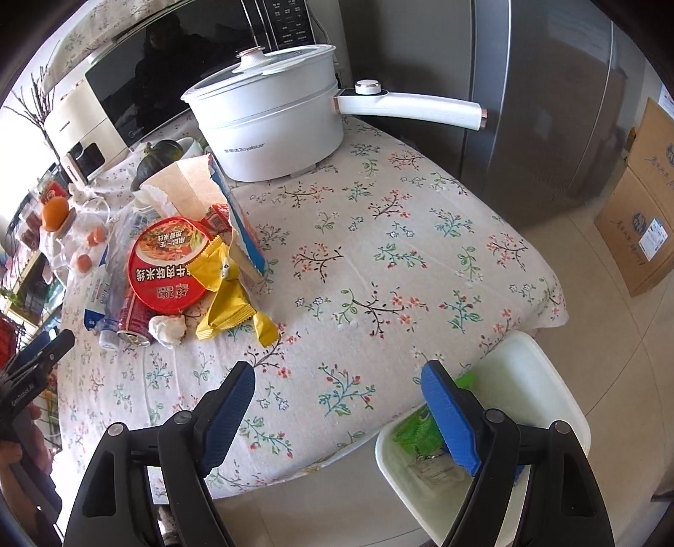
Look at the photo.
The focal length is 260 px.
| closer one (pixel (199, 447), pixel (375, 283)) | Pixel (199, 447). |
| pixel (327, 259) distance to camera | 27.2 centimetres. |
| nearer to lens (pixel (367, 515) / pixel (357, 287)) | Pixel (357, 287). |
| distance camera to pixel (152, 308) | 23.8 centimetres. |
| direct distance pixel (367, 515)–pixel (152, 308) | 51.4 centimetres. |
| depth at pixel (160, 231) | 25.8 centimetres. |
